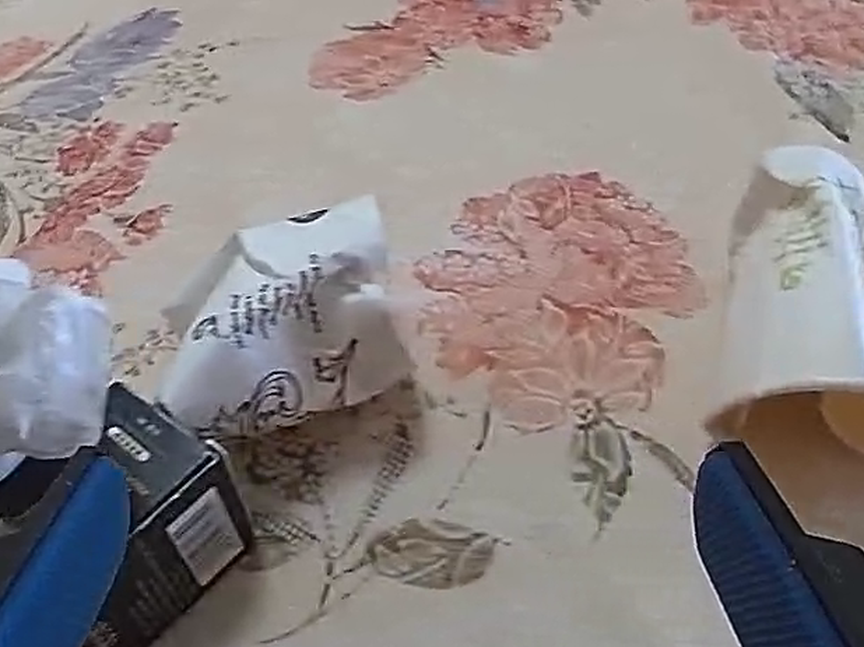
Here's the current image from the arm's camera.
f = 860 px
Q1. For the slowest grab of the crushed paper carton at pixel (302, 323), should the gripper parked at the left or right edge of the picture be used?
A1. right

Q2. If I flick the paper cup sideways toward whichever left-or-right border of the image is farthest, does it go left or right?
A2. left

